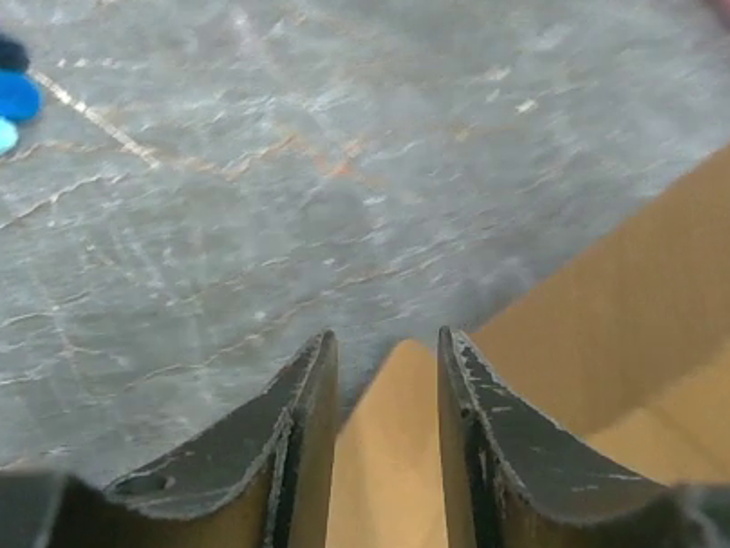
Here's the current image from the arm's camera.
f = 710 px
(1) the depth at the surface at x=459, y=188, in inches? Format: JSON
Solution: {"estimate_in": 13.3}
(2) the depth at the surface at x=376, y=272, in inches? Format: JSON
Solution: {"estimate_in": 11.7}
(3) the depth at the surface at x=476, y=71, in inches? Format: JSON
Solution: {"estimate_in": 15.0}
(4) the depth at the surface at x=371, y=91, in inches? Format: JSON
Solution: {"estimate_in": 13.3}
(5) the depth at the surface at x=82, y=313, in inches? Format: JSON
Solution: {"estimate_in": 9.3}
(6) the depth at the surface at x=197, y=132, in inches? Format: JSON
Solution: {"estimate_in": 11.2}
